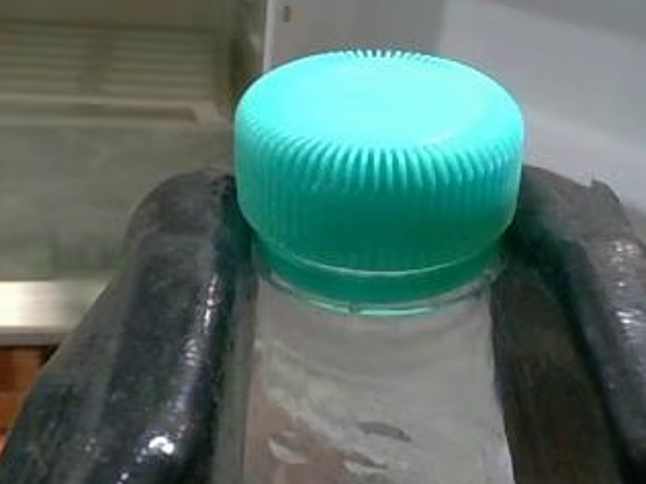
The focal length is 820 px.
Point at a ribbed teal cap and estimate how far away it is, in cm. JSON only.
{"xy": [379, 160], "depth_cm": 7.3}
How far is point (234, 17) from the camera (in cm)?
114.7
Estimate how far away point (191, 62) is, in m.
1.037
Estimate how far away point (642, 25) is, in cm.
56.6
